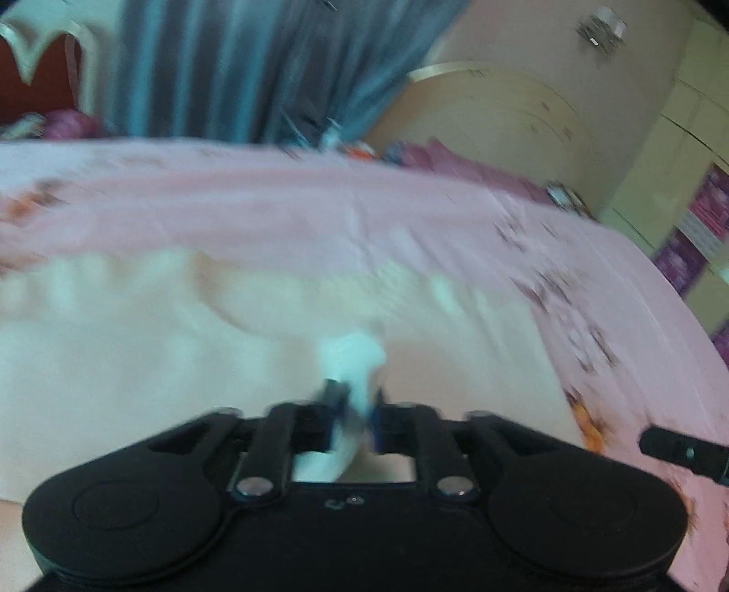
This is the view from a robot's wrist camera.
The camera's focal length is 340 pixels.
Query: How far apart are the point at (377, 246) and the point at (605, 324) in real space, point to point? [m]
Result: Around 0.328 metres.
Query: Work out how far the point at (319, 94) is from the point at (571, 153). [m]
Result: About 1.604 metres.
Query: Which would the camera see as farther away: the point at (605, 324) or the point at (319, 94)?
Result: Looks like the point at (319, 94).
Query: From this vantage point, how far off is the point at (571, 153)? [m]
Result: Somewhere near 1.680 metres.
